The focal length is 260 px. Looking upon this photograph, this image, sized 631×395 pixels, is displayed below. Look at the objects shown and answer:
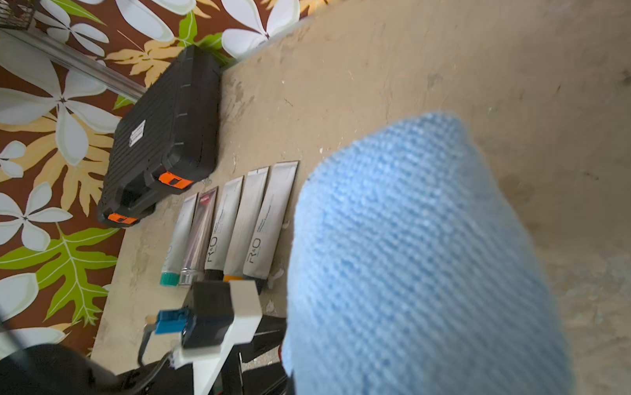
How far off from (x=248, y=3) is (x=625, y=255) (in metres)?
0.580

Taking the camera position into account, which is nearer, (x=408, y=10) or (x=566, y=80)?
(x=566, y=80)

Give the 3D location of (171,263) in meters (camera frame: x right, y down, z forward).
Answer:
(-0.249, 0.107, 0.467)

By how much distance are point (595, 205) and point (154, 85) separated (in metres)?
0.757

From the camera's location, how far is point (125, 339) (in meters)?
0.561

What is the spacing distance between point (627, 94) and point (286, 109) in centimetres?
36.5

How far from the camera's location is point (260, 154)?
43.3 cm

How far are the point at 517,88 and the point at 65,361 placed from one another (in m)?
0.383

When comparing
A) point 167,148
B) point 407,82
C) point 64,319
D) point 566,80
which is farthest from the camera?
point 64,319

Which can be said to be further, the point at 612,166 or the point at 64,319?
the point at 64,319

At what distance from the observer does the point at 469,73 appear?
0.844 feet

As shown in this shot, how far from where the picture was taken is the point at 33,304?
23.90 inches

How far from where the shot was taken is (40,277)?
0.619 metres

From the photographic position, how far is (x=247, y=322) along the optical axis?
18.1cm

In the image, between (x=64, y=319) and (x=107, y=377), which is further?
(x=64, y=319)

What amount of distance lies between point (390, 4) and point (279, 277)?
0.366 m

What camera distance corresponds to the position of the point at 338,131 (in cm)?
34.4

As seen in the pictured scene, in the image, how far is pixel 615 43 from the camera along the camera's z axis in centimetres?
19.4

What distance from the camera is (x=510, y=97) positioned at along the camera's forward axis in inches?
9.02

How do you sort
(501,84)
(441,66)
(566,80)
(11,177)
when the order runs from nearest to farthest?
(566,80) < (501,84) < (441,66) < (11,177)

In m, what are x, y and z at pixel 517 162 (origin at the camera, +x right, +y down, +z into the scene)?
(0.168, -0.027, 0.214)

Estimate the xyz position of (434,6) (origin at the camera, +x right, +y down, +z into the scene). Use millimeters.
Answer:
(140, -209, 300)

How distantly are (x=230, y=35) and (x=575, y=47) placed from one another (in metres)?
0.562
